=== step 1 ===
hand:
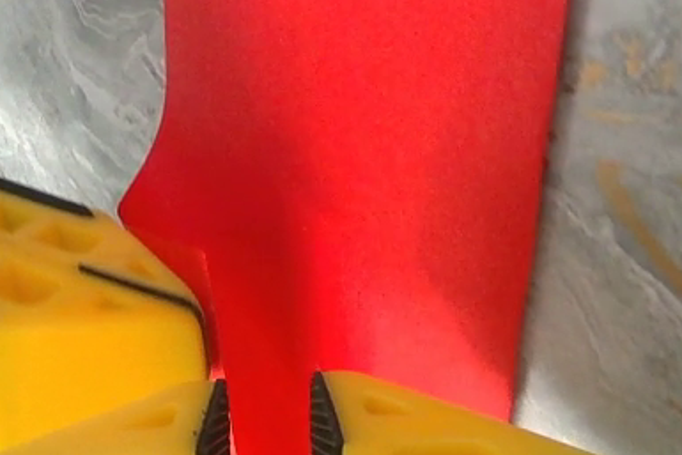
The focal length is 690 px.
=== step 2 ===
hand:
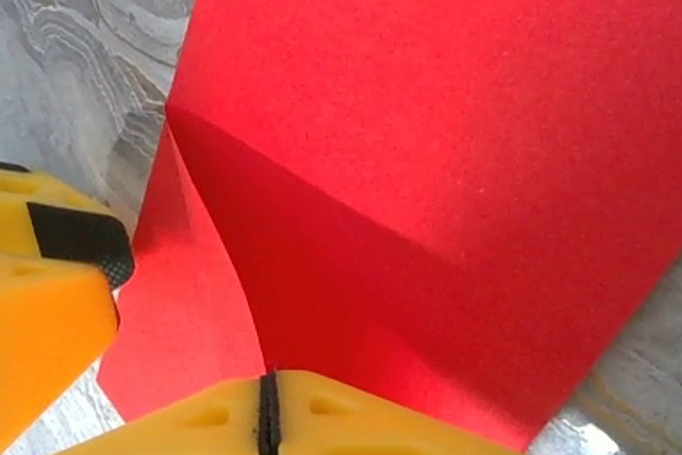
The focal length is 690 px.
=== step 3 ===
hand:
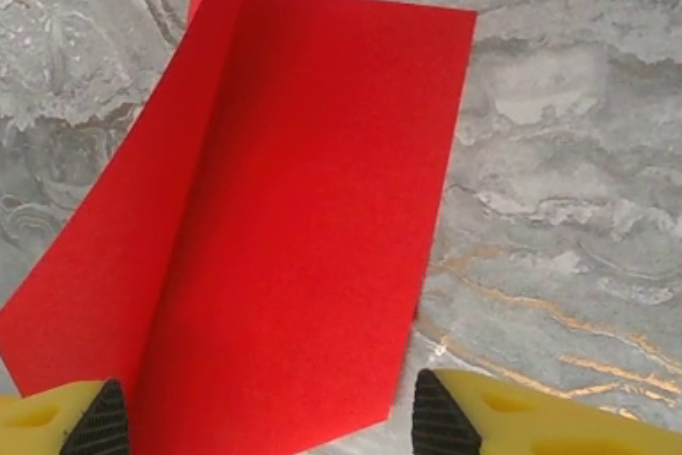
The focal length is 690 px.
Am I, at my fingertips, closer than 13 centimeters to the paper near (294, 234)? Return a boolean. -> True
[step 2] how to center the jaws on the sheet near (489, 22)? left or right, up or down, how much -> Right: 3.0 centimeters / up: 4.7 centimeters
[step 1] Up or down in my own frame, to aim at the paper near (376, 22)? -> Up
